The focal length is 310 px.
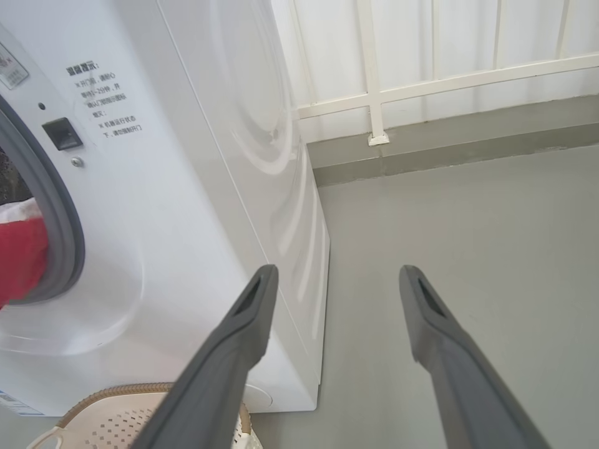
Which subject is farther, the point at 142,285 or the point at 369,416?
the point at 369,416

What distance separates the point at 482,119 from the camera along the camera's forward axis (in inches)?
38.71

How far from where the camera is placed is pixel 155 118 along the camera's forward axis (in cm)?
20.4

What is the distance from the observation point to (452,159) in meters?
0.908

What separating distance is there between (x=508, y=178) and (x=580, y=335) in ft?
1.599

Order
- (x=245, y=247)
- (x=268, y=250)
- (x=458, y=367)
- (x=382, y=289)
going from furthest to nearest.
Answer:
(x=382, y=289)
(x=268, y=250)
(x=245, y=247)
(x=458, y=367)

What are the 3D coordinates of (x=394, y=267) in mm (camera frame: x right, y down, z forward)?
(206, 95, 650)

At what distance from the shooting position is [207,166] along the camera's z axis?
0.244 meters

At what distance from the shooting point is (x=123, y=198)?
247 mm

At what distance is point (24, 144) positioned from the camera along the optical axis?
25.0 cm

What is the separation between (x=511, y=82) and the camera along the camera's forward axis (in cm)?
96.3

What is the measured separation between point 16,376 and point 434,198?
0.906 m

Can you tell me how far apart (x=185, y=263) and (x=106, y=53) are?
166mm

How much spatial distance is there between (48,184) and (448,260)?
0.644 m

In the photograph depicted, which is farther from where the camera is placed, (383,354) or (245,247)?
(383,354)

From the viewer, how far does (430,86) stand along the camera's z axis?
2.928 ft

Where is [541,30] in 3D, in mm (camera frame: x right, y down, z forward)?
(718, -578, 818)

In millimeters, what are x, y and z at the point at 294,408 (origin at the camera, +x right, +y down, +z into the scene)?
(-6, 266, 441)

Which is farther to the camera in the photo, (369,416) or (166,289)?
(369,416)

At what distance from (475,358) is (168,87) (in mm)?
227

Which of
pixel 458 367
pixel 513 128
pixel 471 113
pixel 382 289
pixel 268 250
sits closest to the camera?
pixel 458 367

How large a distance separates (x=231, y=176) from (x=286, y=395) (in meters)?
0.313

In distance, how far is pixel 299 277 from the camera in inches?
17.65
